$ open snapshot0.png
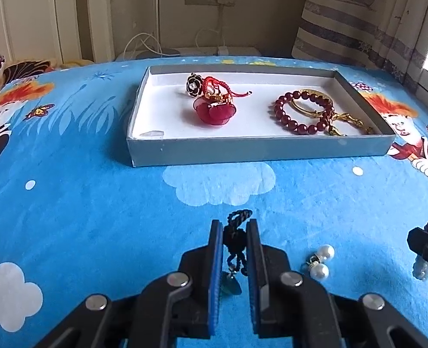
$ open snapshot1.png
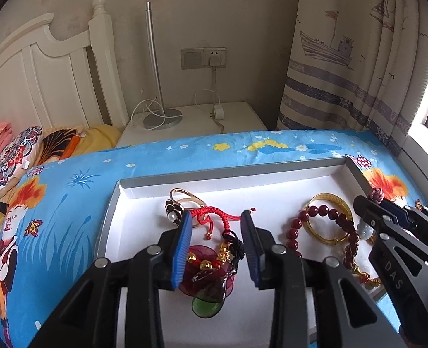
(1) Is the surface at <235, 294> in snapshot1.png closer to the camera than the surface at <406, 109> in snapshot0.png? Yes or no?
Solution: Yes.
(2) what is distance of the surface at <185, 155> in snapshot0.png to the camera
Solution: Roughly 24.1 cm.
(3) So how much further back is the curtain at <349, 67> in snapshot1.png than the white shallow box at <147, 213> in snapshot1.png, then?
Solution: Roughly 16.4 cm.
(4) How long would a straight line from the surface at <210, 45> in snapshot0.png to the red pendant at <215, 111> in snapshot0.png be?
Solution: Roughly 72.8 cm.
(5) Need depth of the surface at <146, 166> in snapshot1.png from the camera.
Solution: Roughly 22.6 cm.
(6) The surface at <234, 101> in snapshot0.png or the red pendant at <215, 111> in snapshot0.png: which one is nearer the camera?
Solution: The red pendant at <215, 111> in snapshot0.png.
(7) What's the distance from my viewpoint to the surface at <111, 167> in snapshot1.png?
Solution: Roughly 22.6 cm.
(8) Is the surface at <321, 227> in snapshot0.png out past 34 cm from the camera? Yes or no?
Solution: No.
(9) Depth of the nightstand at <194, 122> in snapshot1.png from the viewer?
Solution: Roughly 60.6 cm.
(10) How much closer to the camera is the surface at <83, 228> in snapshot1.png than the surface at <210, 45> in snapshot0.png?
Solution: 72.7 cm.
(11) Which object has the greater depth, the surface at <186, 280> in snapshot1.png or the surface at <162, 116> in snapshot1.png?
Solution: The surface at <162, 116> in snapshot1.png.
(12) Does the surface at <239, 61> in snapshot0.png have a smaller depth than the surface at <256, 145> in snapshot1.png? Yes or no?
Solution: No.
